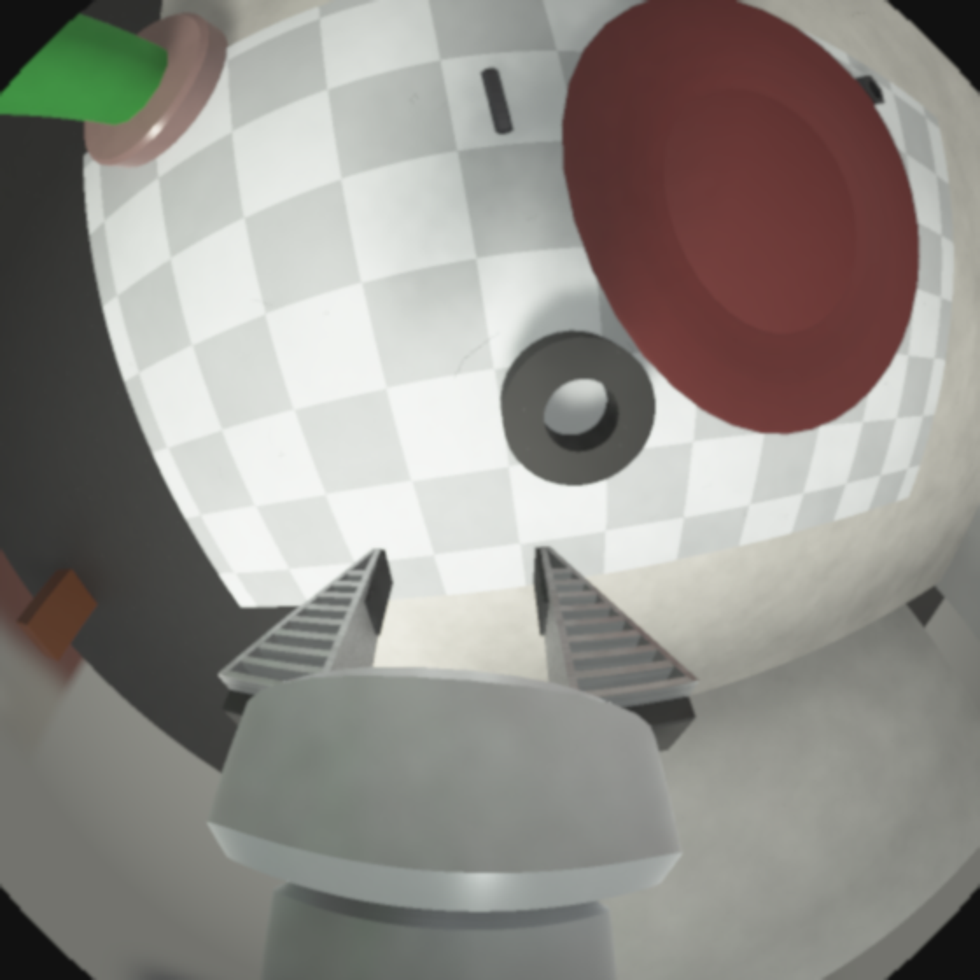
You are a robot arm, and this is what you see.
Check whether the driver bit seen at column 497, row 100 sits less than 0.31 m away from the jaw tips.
yep
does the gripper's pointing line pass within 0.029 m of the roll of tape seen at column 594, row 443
nope
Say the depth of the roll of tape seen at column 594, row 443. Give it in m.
approximately 0.166 m
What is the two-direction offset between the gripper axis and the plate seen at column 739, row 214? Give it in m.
right: 0.121 m and up: 0.125 m
